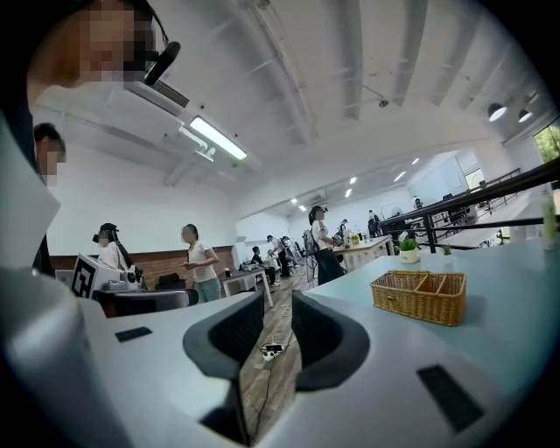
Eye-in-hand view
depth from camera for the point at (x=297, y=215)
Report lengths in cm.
543.0
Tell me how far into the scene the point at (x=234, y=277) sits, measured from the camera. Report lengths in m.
2.098
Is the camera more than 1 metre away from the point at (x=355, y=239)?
Yes.
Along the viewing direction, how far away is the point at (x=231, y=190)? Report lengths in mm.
3829
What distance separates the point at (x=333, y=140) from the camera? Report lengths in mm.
2743
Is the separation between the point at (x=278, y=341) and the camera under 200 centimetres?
Yes.
